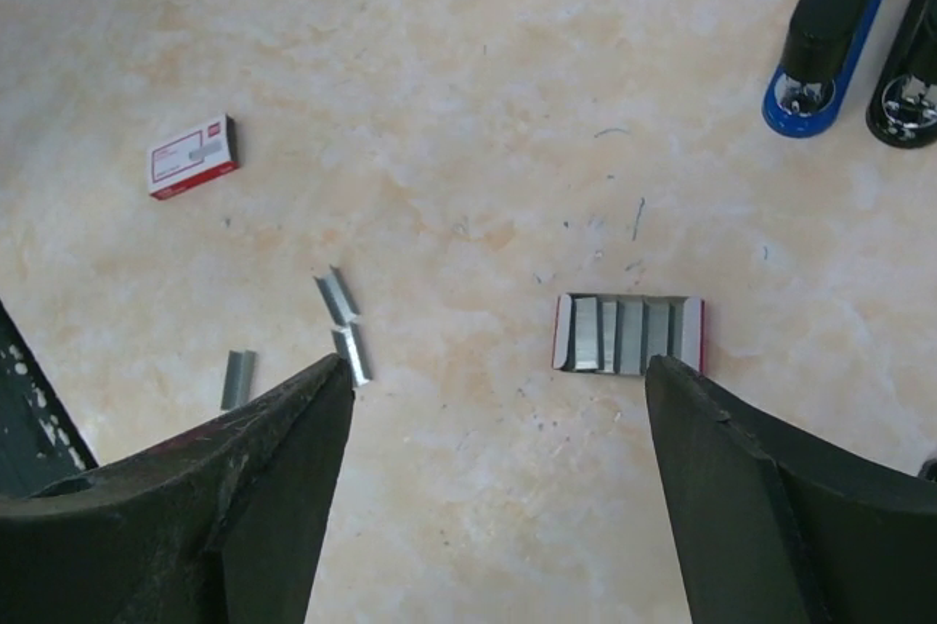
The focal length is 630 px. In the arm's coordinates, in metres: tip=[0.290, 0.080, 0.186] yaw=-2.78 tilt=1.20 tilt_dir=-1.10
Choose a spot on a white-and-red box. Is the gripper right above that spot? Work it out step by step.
White-and-red box: at (191, 160)
Going straight down, the gripper lands at: (605, 431)
Gap right in the picture ≈ -0.273 m
Gap up in the picture ≈ 0.185 m
Picture right, in the arm's axes = (cos(yaw), sin(yaw)) = (cos(-2.78), sin(-2.78)) = (-0.935, -0.354)
Picture up, in the arm's axes = (-sin(yaw), cos(yaw)) = (0.354, -0.935)
Move = gap right · picture right + gap up · picture up = -0.273 · (-0.935, -0.354) + 0.185 · (0.354, -0.935) = (0.321, -0.076) m
Goal = tip + move = (0.290, 0.080) + (0.321, -0.076) = (0.611, 0.004) m
Length of the move = √(0.321² + (-0.076)²) = 0.330 m
Lined up (within 0.02 m)? 0.330 ≥ 0.02, so no
